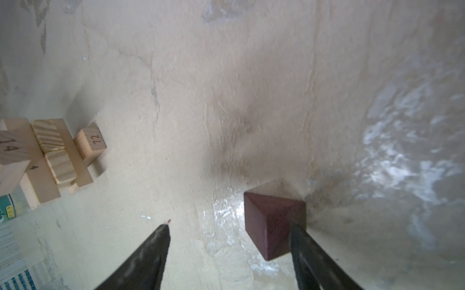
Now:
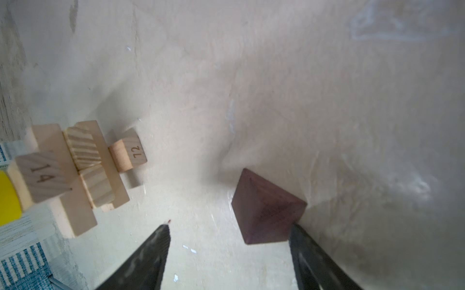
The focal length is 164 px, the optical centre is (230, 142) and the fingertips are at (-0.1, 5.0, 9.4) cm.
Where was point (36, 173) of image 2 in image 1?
[3, 145]
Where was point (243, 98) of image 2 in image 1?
[158, 77]
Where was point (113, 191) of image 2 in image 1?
[75, 171]
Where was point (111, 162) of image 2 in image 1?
[76, 151]
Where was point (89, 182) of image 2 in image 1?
[53, 162]
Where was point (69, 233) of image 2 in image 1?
[35, 201]
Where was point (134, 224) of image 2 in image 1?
[104, 210]
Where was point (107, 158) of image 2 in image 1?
[71, 147]
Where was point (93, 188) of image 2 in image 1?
[56, 167]
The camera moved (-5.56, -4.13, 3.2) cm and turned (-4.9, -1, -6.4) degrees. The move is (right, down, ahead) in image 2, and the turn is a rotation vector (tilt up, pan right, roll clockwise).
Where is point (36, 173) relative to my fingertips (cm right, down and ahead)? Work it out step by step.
Same point in image 1: (3, 145)
Lens distortion: small
Without the rotation = (3, 145) rotated by (4.9, 1, 6.4) degrees = (11, 106)
Disparity in y = 106 - 173 = -67 px
Pixels from centre = 106 - 142 = -36 px
Depth = (focal length * move down - pixels from centre * move ahead) / disparity = (164 * (-4.13) - (-36) * 3.2) / (-67) = (-677.32 - (-115.2)) / (-67) = -562.12 / (-67) = 8.4 cm
Right of the camera = (x - centre x) * depth / focal length = (36 - 230) * 8.4 / 164 = -9.9 cm
Down from the camera = (y - centre y) * depth / focal length = (173 - 142) * 8.4 / 164 = 1.6 cm
Offset = (right, down, depth) - fingertips = (-9.9, 1.6, 8.4) - (-0.1, 5.0, 9.4) = (-9.8, -3.4, -1.0) cm
Between the fingers? no
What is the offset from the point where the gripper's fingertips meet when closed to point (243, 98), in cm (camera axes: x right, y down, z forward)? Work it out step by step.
Same point in image 1: (158, 77)
Lens distortion: small
Without the rotation = (158, 77) rotated by (4.9, 1, 6.4) degrees = (167, 53)
Disparity in x = 167 - 243 = -76 px
Pixels from centre = 167 - 230 = -63 px
Depth = (focal length * move right - pixels from centre * move ahead) / disparity = (164 * (-5.56) - (-63) * 3.2) / (-76) = (-911.84 - (-201.6)) / (-76) = -710.24 / (-76) = 9.3 cm
Right of the camera = (x - centre x) * depth / focal length = (243 - 230) * 9.3 / 164 = 0.7 cm
Down from the camera = (y - centre y) * depth / focal length = (98 - 142) * 9.3 / 164 = -2.5 cm
Offset = (right, down, depth) - fingertips = (0.7, -2.5, 9.3) - (-0.1, 5.0, 9.4) = (0.8, -7.5, -0.1) cm
Between the fingers? no
